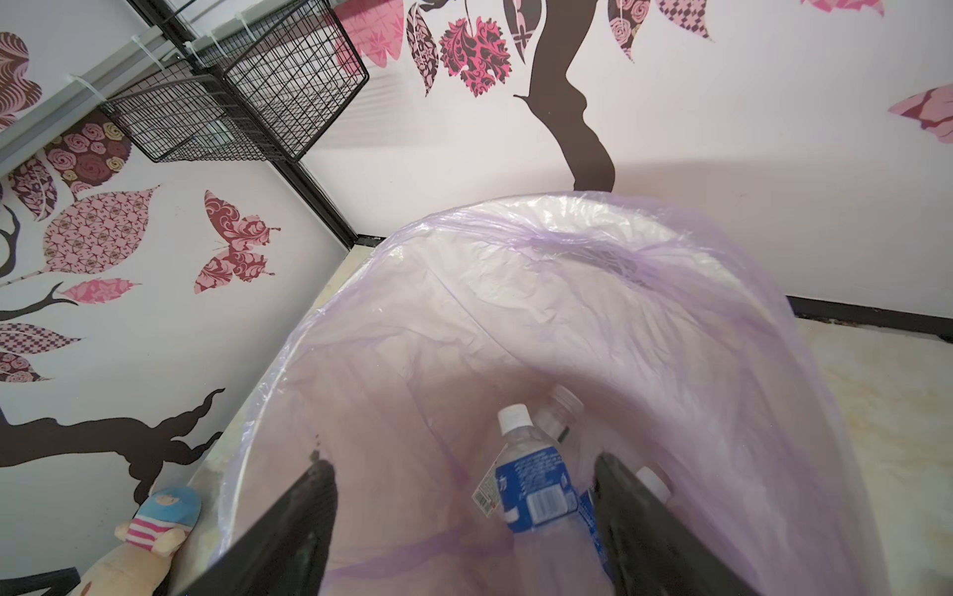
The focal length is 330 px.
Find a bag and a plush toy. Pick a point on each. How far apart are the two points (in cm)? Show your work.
Bag: at (597, 292), depth ≈ 24.4 cm
Plush toy: at (130, 572), depth ≈ 44.3 cm
Gap across the image ≈ 64.5 cm
Depth gap = 44.3 − 24.4 = 19.9 cm
Distance = √(gap across the image² + depth gap²) = √(64.5² + 19.9²) = 67.5 cm
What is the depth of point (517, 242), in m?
0.244
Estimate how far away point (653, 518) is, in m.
0.072
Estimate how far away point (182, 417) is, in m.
0.621
